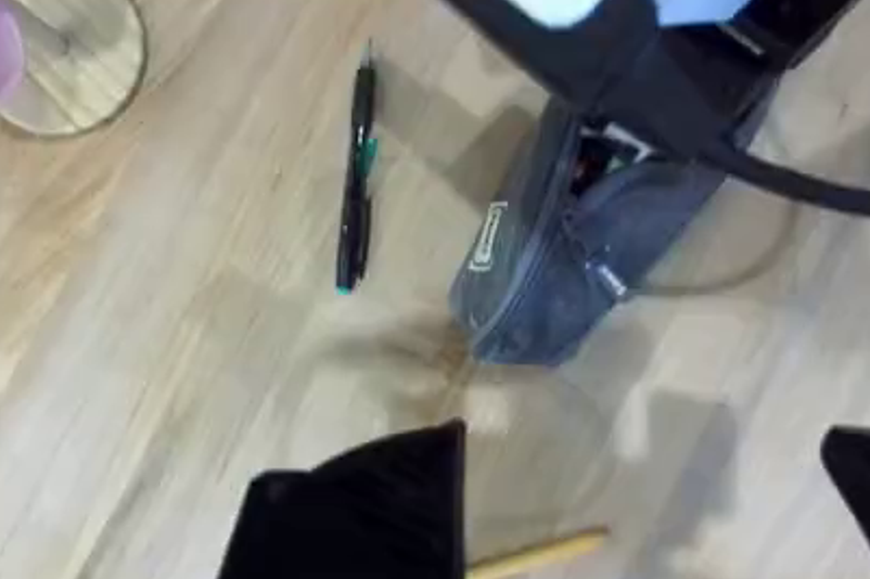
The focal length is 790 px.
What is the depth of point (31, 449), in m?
0.460
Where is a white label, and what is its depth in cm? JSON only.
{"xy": [484, 252], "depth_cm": 41.2}
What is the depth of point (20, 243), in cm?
46.3
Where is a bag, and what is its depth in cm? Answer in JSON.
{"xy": [571, 243], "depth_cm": 36.8}
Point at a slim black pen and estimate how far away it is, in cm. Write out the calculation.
Location: (354, 230)
Endpoints: (349, 292), (371, 46)
Size in the image = √((371 - 349)² + (292 - 46)²) = 247 px
True size ≈ 14.5 cm
Distance = focal length × true size / size in the image = 790 × 14.5 / 247 = 46.4 cm
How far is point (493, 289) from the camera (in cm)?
38.9
